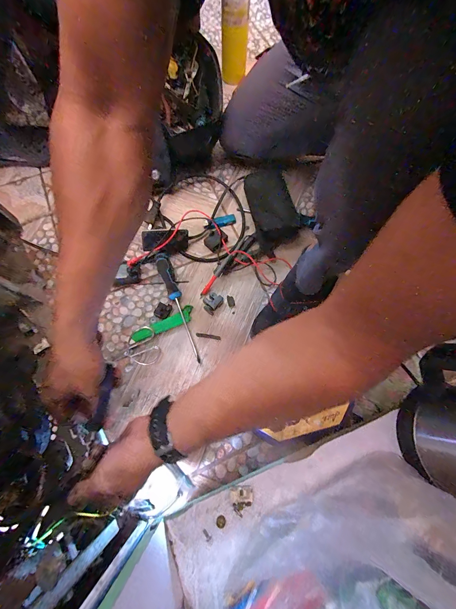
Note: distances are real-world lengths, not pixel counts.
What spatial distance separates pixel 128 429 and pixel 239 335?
0.291 metres

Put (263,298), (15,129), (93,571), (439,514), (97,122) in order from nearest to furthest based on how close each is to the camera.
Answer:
(97,122)
(439,514)
(93,571)
(263,298)
(15,129)

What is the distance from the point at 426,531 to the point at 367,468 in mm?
76

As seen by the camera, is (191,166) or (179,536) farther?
(191,166)

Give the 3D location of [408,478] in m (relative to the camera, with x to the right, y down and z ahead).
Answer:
(0.210, 0.202, 0.311)

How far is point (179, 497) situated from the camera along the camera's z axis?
0.426 metres

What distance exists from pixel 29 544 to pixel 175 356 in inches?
12.70

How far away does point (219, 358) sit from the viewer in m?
0.548

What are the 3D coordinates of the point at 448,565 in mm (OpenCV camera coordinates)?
(205, 243, 249)

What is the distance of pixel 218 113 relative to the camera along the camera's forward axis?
65.4 centimetres

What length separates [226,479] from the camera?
47.7 centimetres

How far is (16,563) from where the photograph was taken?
0.320 m

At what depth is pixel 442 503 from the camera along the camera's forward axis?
0.290 meters

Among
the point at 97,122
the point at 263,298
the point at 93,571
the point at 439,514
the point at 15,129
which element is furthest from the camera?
the point at 15,129

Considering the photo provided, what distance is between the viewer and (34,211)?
0.674 meters

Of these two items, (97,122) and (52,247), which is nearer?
(97,122)

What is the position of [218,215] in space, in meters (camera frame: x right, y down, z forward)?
(-0.024, -0.220, 0.665)

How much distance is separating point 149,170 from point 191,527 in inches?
18.14

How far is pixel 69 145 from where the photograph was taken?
267 millimetres

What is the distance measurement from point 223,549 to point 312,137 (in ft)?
2.730

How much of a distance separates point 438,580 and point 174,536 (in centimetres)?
29.4

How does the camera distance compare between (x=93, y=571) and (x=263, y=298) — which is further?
(x=263, y=298)

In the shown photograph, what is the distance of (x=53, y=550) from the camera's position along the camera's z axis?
0.335m
